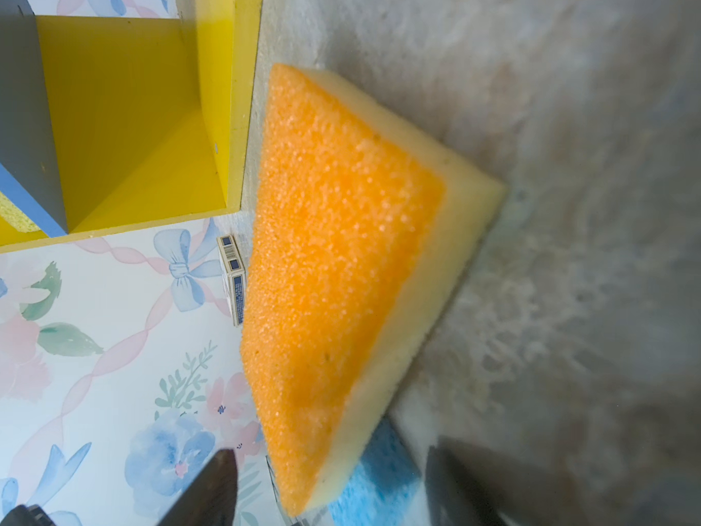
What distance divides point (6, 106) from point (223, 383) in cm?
48.1

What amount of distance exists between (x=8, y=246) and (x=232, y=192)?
0.533 feet

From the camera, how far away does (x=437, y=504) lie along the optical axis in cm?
8.6

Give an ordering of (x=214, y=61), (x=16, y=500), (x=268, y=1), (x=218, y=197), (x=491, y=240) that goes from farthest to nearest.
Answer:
(x=16, y=500), (x=218, y=197), (x=214, y=61), (x=268, y=1), (x=491, y=240)

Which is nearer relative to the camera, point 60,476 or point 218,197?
point 218,197

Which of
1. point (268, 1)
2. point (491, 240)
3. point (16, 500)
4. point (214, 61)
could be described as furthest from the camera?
point (16, 500)

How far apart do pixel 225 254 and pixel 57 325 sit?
1.161 feet

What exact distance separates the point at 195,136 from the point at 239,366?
409 mm

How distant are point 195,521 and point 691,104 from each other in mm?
96

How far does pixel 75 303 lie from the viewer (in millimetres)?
518

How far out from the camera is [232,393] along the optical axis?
585 mm

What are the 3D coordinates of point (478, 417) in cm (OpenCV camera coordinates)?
(2.9, 3.3, 7.9)

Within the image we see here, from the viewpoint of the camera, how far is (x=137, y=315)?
0.551m

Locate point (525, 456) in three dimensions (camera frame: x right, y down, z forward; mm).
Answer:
(34, 36, 69)

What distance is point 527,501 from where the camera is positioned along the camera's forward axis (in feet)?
0.230

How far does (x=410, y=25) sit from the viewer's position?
0.241 ft

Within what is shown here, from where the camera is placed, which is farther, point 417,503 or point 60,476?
point 60,476

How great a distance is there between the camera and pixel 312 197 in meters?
0.081

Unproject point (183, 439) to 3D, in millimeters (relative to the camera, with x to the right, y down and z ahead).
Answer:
(-274, 269, 541)

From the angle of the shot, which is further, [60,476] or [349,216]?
[60,476]

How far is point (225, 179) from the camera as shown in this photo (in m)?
0.276

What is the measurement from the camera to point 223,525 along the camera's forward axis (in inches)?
3.09
